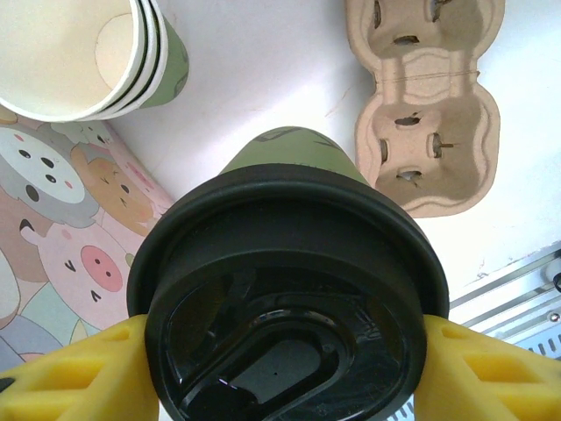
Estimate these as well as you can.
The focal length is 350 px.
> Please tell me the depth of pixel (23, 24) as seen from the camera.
18.3 centimetres
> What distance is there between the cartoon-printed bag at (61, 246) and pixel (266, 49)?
22.0 centimetres
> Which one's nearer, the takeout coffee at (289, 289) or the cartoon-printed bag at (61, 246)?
the takeout coffee
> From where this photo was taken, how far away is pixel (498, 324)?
35.7 centimetres
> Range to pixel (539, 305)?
35.3 centimetres
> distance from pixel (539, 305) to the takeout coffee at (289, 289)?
39.2 centimetres
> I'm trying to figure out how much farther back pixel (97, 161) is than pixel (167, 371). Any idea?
14.2 centimetres
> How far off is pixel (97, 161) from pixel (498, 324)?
40.2 centimetres
